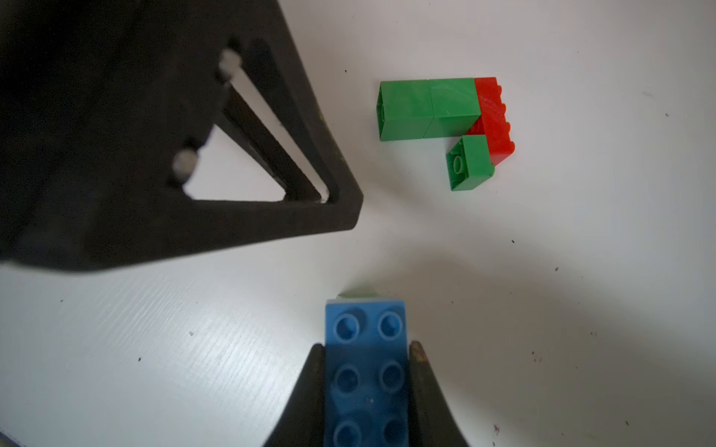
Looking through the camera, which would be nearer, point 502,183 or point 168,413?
point 168,413

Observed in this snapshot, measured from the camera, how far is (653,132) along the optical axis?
0.257 metres

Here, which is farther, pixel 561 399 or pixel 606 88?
pixel 606 88

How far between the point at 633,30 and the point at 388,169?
0.337 metres

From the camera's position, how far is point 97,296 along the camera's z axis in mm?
178

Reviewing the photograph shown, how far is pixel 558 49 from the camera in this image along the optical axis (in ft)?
0.883

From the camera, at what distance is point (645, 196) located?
0.783ft

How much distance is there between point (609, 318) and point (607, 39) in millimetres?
283

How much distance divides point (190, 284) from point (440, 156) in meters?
0.224

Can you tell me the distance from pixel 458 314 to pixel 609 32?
1.137 ft

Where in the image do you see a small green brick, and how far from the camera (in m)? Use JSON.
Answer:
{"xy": [437, 107], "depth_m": 0.201}

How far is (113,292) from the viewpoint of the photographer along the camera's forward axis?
17.9 cm

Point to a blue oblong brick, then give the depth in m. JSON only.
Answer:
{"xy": [367, 371], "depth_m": 0.084}

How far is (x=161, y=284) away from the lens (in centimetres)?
18.3

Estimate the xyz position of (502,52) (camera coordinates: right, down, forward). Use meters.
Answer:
(0.146, -0.162, 0.261)

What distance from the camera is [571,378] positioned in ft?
0.646

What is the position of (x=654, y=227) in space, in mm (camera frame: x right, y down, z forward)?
(271, 7, 232)

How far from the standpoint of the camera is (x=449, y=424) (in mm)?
64

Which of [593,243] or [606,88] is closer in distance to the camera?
[593,243]
